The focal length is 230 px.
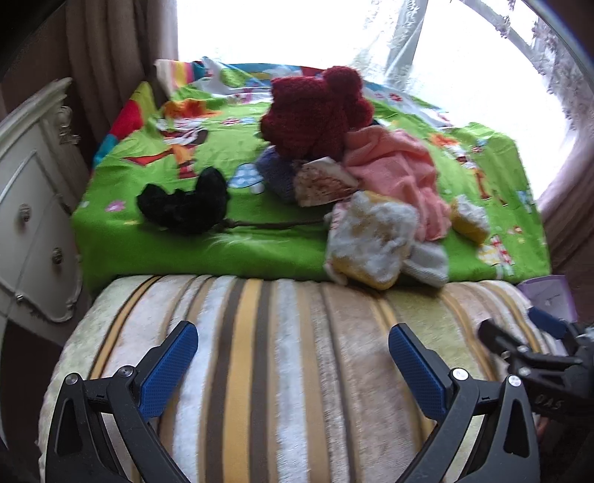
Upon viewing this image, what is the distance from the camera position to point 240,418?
0.078 metres

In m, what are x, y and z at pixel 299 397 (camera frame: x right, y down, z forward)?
(0.003, 0.063, 0.088)

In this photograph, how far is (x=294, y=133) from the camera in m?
0.192

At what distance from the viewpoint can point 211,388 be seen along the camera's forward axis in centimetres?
8.8

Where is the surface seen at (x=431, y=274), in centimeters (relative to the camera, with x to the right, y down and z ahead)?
(10.5, 1.3, 15.1)

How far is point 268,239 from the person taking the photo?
0.202 metres

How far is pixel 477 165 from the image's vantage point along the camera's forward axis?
1.244 feet

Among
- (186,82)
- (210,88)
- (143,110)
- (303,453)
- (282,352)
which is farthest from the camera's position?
(210,88)

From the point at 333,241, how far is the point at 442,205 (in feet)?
0.546

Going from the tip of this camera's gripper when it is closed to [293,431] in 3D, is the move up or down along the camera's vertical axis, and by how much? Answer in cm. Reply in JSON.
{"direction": "down", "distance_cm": 3.8}

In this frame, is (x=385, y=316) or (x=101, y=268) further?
(x=101, y=268)

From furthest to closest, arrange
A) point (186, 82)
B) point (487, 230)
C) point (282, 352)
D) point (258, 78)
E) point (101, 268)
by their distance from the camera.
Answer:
point (258, 78)
point (186, 82)
point (487, 230)
point (101, 268)
point (282, 352)

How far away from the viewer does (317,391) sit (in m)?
0.091

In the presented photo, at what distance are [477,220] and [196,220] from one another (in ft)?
1.061

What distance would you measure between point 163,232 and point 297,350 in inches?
5.72

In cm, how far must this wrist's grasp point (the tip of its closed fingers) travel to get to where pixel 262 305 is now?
1.9

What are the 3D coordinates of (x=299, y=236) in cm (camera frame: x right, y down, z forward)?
(0.6, -1.9, 21.1)

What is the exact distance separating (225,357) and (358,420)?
0.230 ft

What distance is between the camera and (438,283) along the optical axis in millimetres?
150

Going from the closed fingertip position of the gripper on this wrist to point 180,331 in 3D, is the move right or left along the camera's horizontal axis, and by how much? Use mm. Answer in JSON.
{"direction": "left", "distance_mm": 51}

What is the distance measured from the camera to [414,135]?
1.350 ft

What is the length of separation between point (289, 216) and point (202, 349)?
15.2 centimetres

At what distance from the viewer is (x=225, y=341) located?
0.362ft

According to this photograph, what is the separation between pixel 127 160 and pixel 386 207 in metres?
0.297

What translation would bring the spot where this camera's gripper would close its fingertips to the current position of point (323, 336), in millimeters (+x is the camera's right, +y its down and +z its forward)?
(17, 8, -13)

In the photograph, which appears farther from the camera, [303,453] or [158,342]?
[158,342]

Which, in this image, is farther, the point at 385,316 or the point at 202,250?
the point at 202,250
